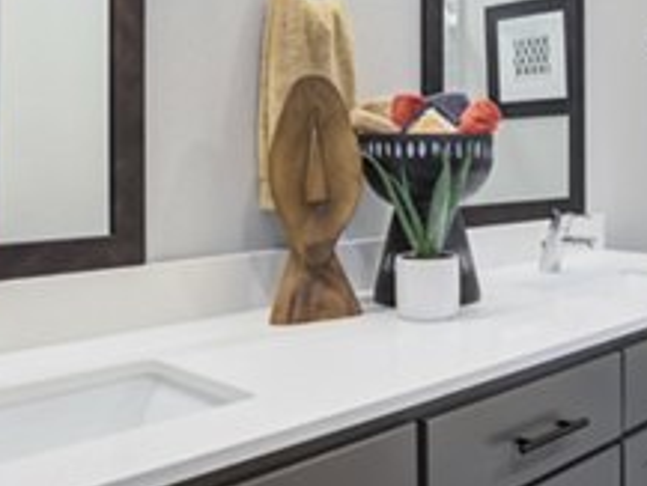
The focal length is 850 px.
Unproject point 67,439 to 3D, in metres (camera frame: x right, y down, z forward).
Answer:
(-0.30, 0.24, 1.17)

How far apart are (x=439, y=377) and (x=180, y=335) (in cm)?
45

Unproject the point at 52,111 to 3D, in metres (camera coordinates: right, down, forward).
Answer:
(-0.38, -0.20, 1.32)

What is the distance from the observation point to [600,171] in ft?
7.25

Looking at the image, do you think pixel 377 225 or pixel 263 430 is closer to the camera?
pixel 263 430

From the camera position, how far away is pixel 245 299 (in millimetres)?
1498

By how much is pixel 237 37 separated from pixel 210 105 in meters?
0.13

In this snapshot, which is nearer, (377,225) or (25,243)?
(25,243)

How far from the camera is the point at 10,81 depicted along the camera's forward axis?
1.28 m

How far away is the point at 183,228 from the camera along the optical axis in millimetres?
1445

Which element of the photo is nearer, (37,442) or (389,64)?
(37,442)

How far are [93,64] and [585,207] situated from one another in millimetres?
1342

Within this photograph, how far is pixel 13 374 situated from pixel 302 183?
473 millimetres

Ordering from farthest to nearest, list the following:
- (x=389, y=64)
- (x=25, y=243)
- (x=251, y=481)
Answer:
(x=389, y=64) → (x=25, y=243) → (x=251, y=481)

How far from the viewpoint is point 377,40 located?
166cm

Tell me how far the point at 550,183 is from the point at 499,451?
1.05 m

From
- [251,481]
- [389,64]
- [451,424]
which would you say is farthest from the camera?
[389,64]

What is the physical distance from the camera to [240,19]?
147 centimetres

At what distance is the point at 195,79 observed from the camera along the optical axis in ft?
4.70

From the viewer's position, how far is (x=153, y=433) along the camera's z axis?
3.02 ft

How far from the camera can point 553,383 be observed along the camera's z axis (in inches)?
48.2

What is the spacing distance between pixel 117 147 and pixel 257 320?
0.35m

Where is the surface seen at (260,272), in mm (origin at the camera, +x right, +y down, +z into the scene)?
(-96, 45, 1510)
